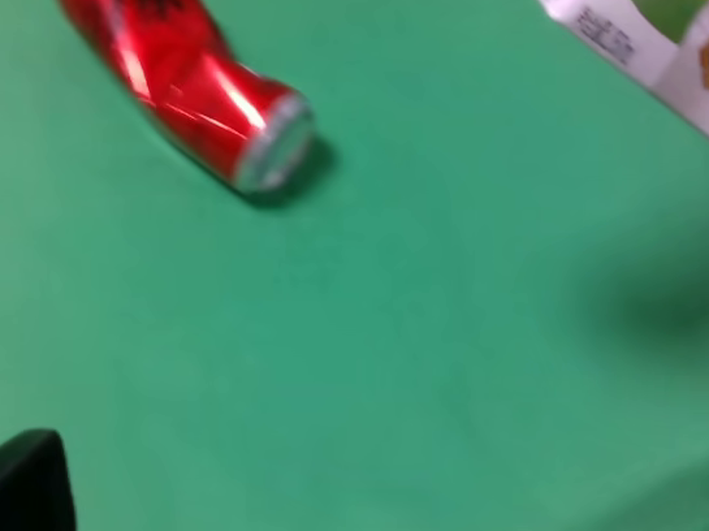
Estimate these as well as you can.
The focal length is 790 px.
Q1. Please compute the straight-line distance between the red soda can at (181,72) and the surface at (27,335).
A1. approx. 13.2 cm

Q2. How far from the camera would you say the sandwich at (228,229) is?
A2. I'd need a view that shows the sandwich, and this one doesn't.

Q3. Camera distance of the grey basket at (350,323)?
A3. I can't tell, because I don't see any grey basket.

